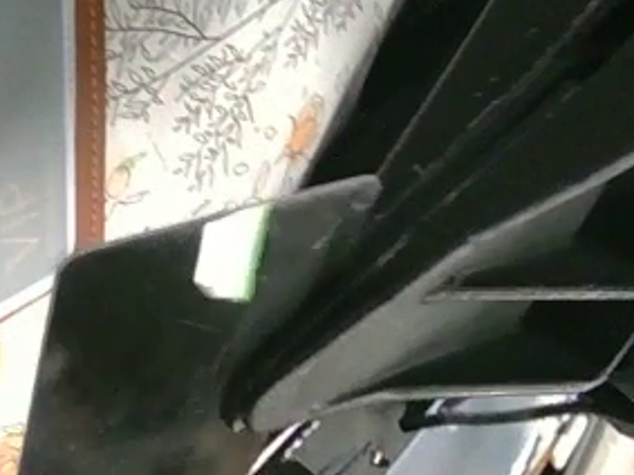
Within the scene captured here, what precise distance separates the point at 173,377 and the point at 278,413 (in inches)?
1.00

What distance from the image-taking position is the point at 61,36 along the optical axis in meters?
0.182

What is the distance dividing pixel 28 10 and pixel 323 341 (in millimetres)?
80

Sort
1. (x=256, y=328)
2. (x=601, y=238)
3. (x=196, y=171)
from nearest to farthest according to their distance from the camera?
(x=256, y=328)
(x=601, y=238)
(x=196, y=171)

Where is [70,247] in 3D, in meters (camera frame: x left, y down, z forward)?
(0.054, 0.002, 0.207)

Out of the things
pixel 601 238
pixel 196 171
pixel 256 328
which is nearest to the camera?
pixel 256 328

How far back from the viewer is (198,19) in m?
0.238

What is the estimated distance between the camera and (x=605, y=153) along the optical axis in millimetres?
153

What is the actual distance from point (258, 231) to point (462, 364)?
63mm

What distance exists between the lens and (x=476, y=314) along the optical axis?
0.175m

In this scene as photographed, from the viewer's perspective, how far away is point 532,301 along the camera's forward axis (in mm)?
187

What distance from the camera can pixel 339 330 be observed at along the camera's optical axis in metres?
0.153

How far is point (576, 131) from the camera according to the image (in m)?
0.155

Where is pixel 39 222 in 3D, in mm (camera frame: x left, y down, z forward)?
(57, -3, 194)

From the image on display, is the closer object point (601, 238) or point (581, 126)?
point (581, 126)

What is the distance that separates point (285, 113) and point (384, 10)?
57 mm

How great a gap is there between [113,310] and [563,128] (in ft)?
0.246

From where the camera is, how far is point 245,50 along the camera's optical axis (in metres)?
0.262

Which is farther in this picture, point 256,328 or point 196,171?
point 196,171

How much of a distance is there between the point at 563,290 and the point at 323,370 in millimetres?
44

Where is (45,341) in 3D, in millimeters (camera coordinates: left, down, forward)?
(33, 13, 115)

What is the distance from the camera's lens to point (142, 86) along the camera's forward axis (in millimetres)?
227
